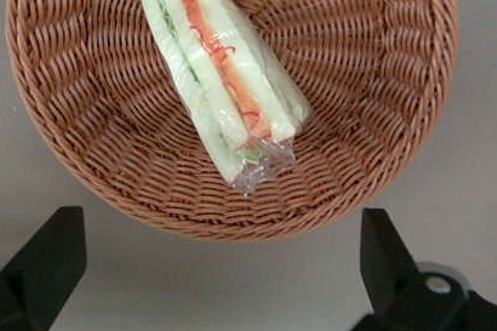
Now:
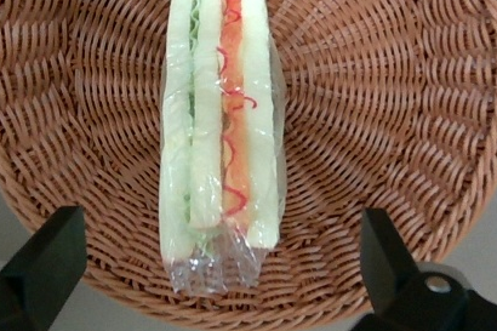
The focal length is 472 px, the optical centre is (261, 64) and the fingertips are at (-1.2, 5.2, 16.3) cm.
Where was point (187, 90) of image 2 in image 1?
[185, 66]
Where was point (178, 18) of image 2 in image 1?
[156, 23]
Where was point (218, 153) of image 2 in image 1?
[226, 95]
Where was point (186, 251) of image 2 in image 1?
[237, 168]
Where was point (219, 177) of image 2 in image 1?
[234, 109]
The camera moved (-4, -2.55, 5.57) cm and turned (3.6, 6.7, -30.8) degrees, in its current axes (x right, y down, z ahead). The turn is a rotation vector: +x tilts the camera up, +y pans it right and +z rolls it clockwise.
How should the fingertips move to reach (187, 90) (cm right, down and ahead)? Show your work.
Match in image 1: (185, 66)
Lens distortion: small
Corrected for the turn = (185, 66) rotated by (-3.6, -6.7, 30.8) degrees = (132, 40)
Shift in x = 132 − 187 = -55 px
Pixels from centre = 132 − 261 = -129 px
Depth = (focal length × move right − pixels from centre × move ahead) ÷ shift = (472 × (-4) − (-129) × 5.57) ÷ (-55) = (-1888 − (-718.53)) ÷ (-55) = -1169.47 ÷ (-55) = 21.3 cm
Right of the camera = (x − centre x) × depth ÷ focal length = (187 − 261) × 21.3 ÷ 472 = -3.3 cm
Down from the camera = (y − centre y) × depth ÷ focal length = (90 − 64) × 21.3 ÷ 472 = 1.2 cm
From the fingertips = (right, down, depth) − fingertips = (-3.3, 1.2, 21.3) − (-1.2, 5.2, 16.3) = (-2.1, -4.0, 5.0) cm
Is that point where the fingertips would close? no
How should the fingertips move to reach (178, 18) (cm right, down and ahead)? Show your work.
Match in image 1: (156, 23)
Lens distortion: small
Corrected for the turn = (156, 23) rotated by (-3.6, -6.7, 30.8) degrees = (129, -13)
Shift in x = 129 − 178 = -49 px
Pixels from centre = 129 − 261 = -132 px
Depth = (focal length × move right − pixels from centre × move ahead) ÷ shift = (472 × (-4) − (-132) × 5.57) ÷ (-49) = (-1888 − (-735.24)) ÷ (-49) = -1152.76 ÷ (-49) = 23.5 cm
Right of the camera = (x − centre x) × depth ÷ focal length = (178 − 261) × 23.5 ÷ 472 = -4.1 cm
Down from the camera = (y − centre y) × depth ÷ focal length = (18 − 64) × 23.5 ÷ 472 = -2.3 cm
From the fingertips = (right, down, depth) − fingertips = (-4.1, -2.3, 23.5) − (-1.2, 5.2, 16.3) = (-2.9, -7.5, 7.2) cm
Is that point where the fingertips would close? no
